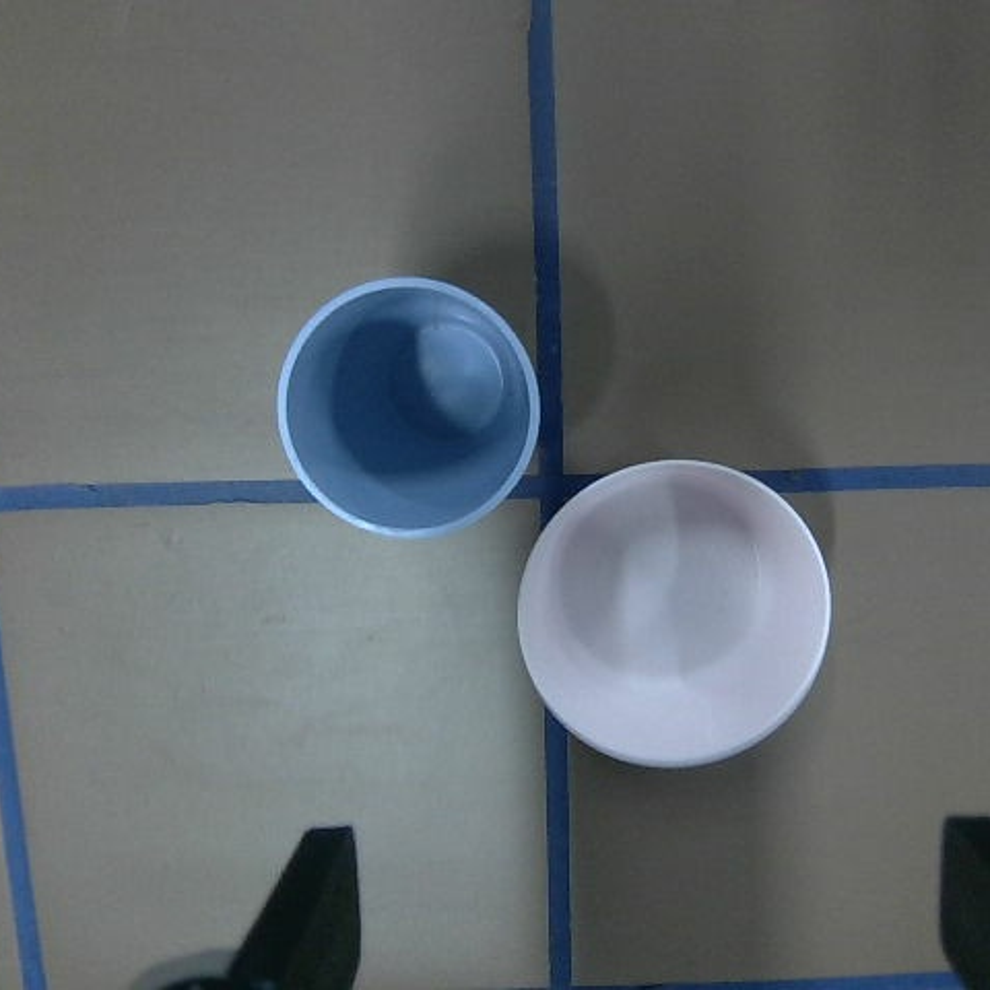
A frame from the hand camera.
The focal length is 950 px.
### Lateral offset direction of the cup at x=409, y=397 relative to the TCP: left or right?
left

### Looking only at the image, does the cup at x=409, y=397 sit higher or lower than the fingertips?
higher

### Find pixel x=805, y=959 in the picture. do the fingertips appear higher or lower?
higher

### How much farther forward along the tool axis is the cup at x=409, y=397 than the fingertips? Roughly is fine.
23cm

